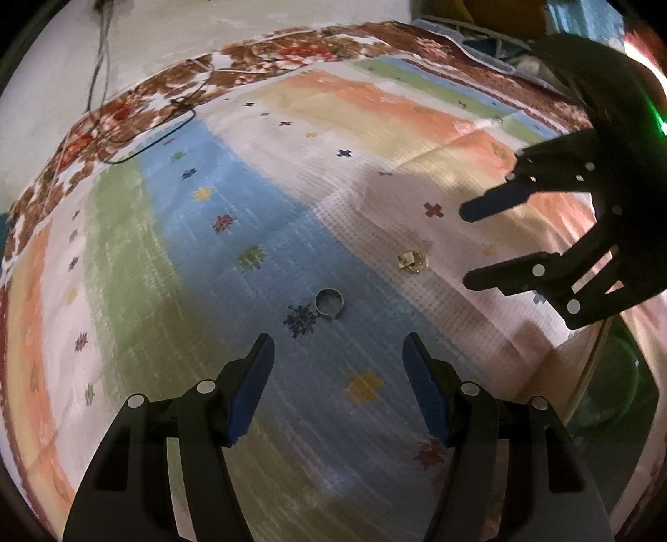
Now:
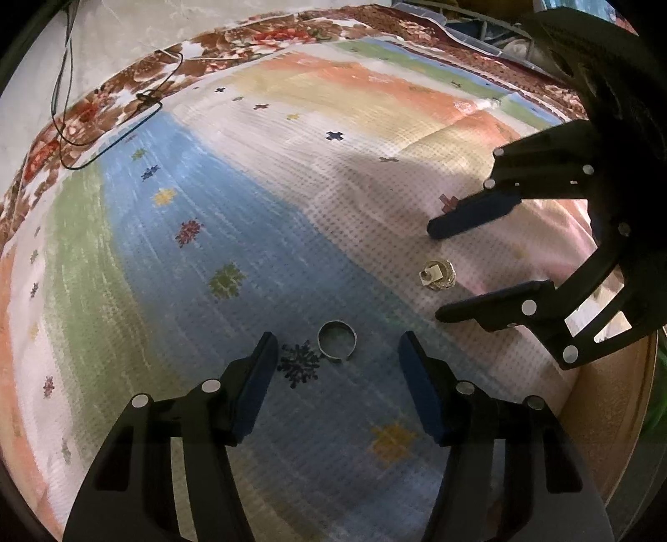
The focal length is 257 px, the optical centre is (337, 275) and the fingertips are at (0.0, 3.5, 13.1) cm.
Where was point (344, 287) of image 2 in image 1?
[339, 266]
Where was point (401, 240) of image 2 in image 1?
[386, 235]
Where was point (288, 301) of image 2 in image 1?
[296, 275]
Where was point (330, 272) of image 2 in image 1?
[329, 255]
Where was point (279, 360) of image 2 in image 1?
[286, 316]
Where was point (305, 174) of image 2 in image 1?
[316, 183]
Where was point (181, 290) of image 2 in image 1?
[215, 264]
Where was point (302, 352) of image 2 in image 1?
[303, 312]
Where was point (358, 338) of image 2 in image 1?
[344, 302]
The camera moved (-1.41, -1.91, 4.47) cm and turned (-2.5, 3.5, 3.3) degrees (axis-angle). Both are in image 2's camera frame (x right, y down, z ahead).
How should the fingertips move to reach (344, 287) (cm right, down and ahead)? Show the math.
In image 1: (339, 266)
Lens distortion: small
Corrected for the turn = (339, 266) rotated by (2.5, -3.5, -3.3) degrees = (322, 255)
Shift in y = 255 - 287 = -32 px
Pixels from centre = 255 - 275 = -20 px
Depth = (focal length * move down - pixels from centre * move ahead) / shift = (257 * (-1.91) - (-20) * 4.47) / (-32) = (-490.87 - (-89.4)) / (-32) = -401.47 / (-32) = 12.5 cm
Right of the camera = (x - centre x) * depth / focal length = (344 - 337) * 12.5 / 257 = 0.3 cm
Down from the camera = (y - centre y) * depth / focal length = (287 - 275) * 12.5 / 257 = 0.6 cm
Offset = (right, down, depth) - fingertips = (0.3, 0.6, 12.5) - (0.0, 3.5, 13.1) = (0.3, -2.9, -0.6) cm
Between the fingers? no
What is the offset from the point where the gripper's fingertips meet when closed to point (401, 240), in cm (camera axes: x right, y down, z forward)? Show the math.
In image 1: (386, 235)
Lens distortion: small
Corrected for the turn = (386, 235) rotated by (2.5, -3.5, -3.3) degrees = (368, 222)
Shift in x = 368 - 401 = -33 px
Pixels from centre = 368 - 337 = 31 px
Depth = (focal length * move right - pixels from centre * move ahead) / shift = (257 * (-1.41) - 31 * 4.47) / (-33) = (-362.37 - 138.57) / (-33) = -500.94 / (-33) = 15.2 cm
Right of the camera = (x - centre x) * depth / focal length = (401 - 337) * 15.2 / 257 = 3.8 cm
Down from the camera = (y - centre y) * depth / focal length = (240 - 275) * 15.2 / 257 = -2.1 cm
Offset = (right, down, depth) - fingertips = (3.8, -2.1, 15.2) - (0.0, 3.5, 13.1) = (3.8, -5.6, 2.1) cm
Between the fingers? no
